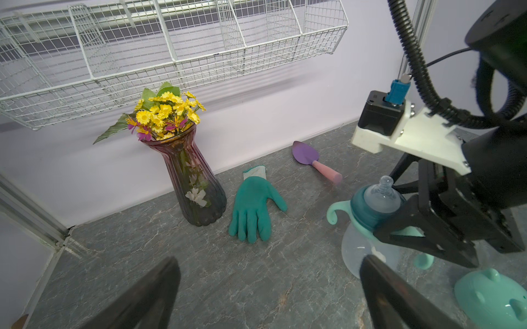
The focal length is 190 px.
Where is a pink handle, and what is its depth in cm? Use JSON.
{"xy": [332, 175], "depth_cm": 45.4}
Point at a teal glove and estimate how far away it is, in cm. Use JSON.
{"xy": [257, 190], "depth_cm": 46.1}
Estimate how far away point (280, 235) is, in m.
0.378
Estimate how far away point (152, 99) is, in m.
0.295
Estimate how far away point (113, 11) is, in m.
0.340
